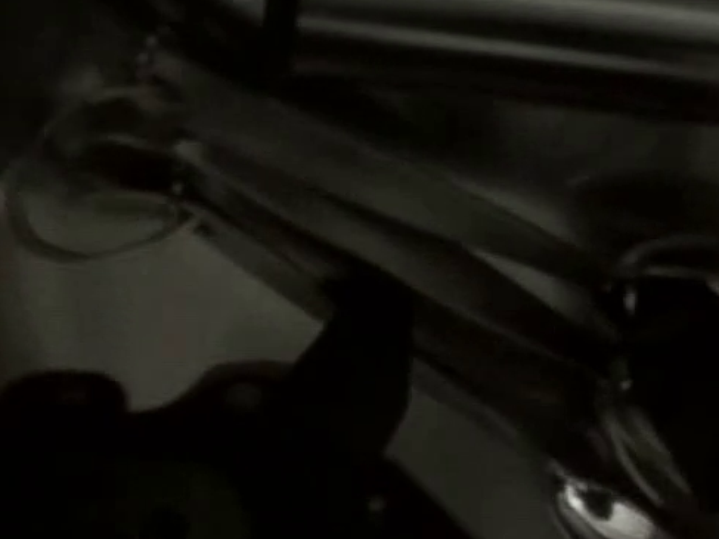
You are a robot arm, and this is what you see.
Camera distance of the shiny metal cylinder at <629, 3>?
Approximately 0.132 meters.

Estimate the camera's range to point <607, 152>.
Approximately 0.171 meters.

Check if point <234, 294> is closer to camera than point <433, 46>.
No.

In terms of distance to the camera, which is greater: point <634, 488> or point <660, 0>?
Point <634, 488>.

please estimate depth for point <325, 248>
Approximately 0.165 meters.

